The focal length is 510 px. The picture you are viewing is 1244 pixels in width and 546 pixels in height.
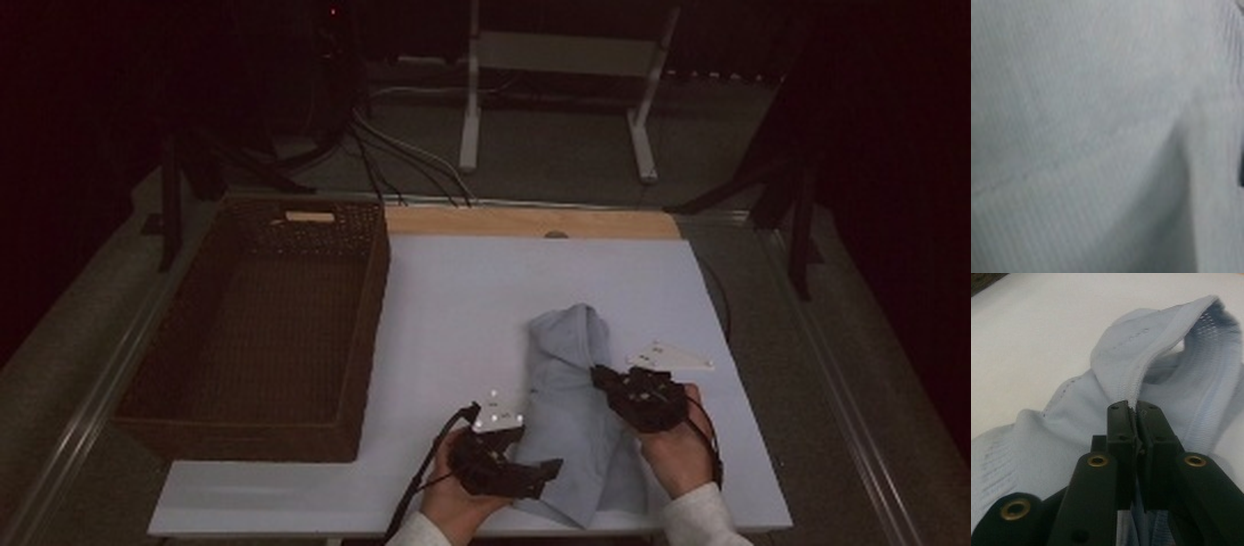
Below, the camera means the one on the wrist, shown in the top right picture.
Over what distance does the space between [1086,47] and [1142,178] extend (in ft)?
0.090

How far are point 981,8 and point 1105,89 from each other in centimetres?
2.9

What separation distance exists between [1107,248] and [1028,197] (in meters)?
0.017

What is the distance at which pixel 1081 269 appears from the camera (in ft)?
0.306

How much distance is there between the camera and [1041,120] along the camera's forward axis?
0.307 ft

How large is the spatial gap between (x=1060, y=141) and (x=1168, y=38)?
37mm

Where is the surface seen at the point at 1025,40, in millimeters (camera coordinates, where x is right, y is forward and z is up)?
(-16, 95, 18)

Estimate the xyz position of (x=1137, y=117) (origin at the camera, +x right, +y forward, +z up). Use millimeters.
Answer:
(6, 101, 4)

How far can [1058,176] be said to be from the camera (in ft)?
0.305

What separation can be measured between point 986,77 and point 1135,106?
30mm

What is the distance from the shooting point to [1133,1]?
0.361 ft

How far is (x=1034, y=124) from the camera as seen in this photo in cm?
9.3

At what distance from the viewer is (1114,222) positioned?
0.096 m

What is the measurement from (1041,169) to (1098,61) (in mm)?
24

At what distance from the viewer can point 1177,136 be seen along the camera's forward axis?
0.350ft

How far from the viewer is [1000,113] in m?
0.092

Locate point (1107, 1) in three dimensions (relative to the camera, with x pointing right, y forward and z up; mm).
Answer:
(0, 105, 28)

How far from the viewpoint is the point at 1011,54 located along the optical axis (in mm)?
94
